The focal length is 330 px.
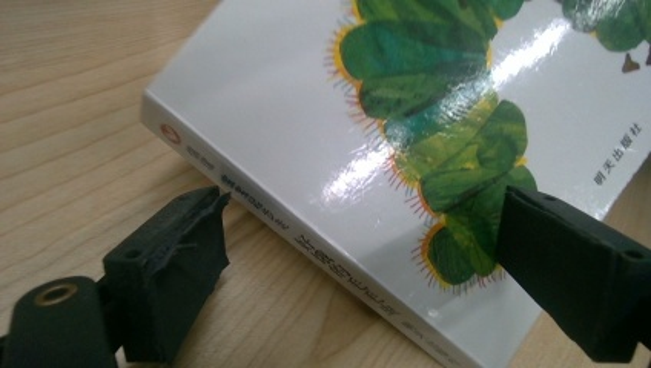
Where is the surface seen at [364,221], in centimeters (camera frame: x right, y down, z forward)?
(1.0, 1.0, 8.7)

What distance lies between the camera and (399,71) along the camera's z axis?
0.097m

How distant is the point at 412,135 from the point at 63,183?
0.106 metres

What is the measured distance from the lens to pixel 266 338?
99mm

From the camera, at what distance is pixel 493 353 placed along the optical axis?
0.303ft

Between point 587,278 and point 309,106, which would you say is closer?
point 587,278

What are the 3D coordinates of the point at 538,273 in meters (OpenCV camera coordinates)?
(0.052, 0.022, 0.080)

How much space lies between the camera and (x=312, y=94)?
0.089m

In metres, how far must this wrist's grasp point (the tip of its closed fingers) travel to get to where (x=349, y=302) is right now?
0.035

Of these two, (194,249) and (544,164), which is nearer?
(194,249)

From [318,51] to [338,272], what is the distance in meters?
0.065

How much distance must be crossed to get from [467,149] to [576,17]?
0.242 ft

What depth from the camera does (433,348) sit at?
0.099 m

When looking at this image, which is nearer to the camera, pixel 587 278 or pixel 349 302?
pixel 587 278

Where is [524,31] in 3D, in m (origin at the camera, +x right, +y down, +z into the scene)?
(0.068, -0.051, 0.112)

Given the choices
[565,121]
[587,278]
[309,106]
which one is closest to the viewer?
[587,278]

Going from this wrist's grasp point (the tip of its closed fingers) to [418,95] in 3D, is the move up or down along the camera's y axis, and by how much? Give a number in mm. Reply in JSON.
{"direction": "up", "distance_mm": 32}

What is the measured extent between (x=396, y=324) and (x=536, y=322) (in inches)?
2.79

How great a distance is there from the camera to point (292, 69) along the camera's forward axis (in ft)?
0.289

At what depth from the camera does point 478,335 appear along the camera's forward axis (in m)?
0.092

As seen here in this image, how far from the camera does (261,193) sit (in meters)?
0.083

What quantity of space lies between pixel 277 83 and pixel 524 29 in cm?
8.8

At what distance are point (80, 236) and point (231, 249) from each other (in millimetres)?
43

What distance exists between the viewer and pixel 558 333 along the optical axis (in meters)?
0.137

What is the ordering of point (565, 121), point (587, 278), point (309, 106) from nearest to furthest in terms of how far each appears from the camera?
point (587, 278), point (309, 106), point (565, 121)

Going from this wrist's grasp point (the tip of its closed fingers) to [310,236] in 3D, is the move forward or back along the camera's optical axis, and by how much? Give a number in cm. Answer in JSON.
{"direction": "back", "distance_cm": 2.6}

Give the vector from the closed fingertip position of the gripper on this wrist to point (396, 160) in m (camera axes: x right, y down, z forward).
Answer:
(0.009, -0.013, -0.020)
